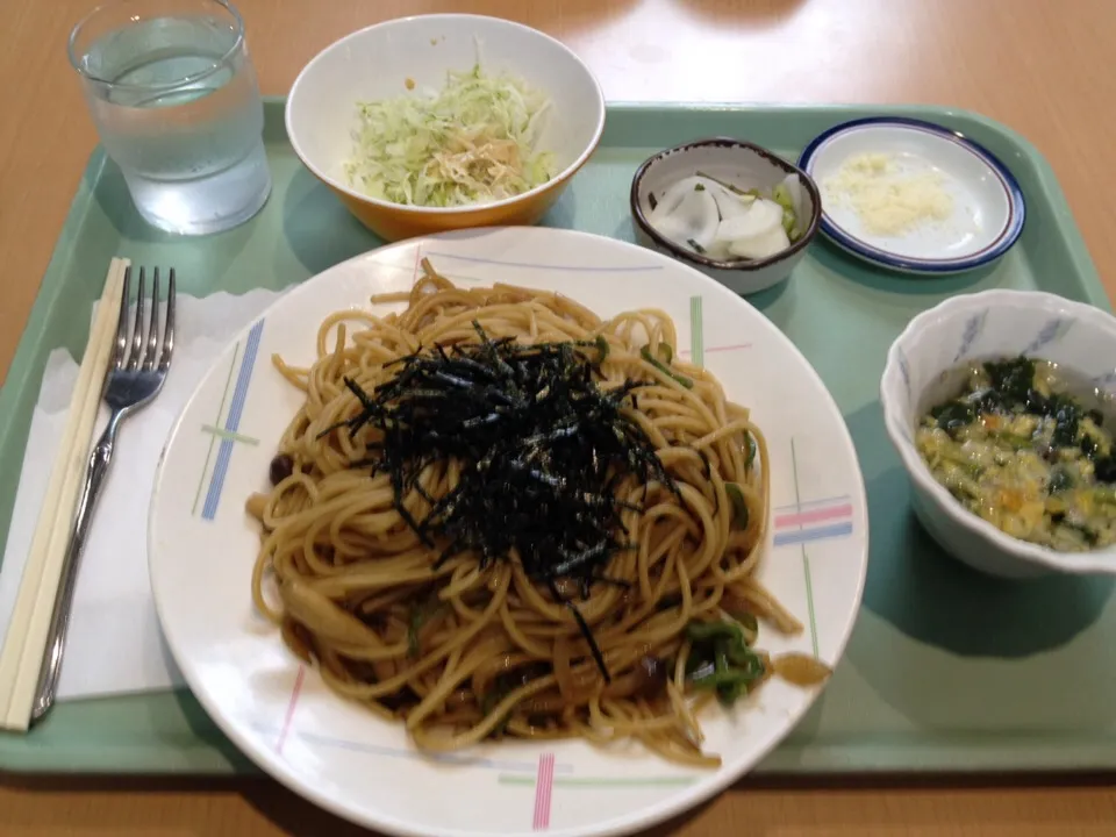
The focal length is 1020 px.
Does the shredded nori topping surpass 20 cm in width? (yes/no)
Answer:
no
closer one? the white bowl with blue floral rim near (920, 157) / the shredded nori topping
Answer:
the shredded nori topping
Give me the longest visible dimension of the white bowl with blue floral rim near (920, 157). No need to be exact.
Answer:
around 10 cm
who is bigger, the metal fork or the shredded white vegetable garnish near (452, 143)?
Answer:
the metal fork
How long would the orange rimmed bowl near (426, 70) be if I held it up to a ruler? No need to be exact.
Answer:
around 13 cm
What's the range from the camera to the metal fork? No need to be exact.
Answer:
around 37 cm
